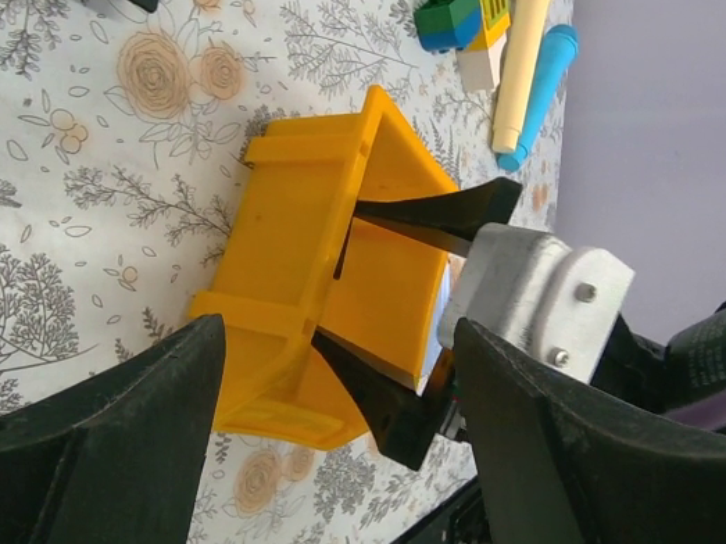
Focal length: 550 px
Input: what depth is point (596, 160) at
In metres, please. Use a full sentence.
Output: The camera sees point (596, 160) at a depth of 0.867 metres.
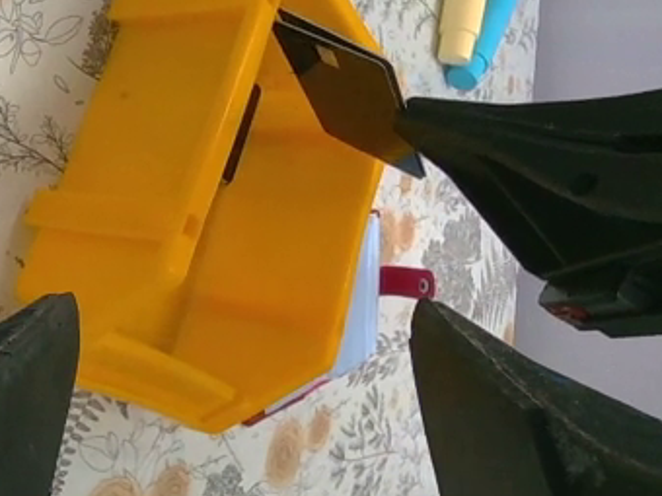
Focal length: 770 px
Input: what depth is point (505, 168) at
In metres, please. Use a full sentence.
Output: The camera sees point (505, 168) at a depth of 0.265 metres.
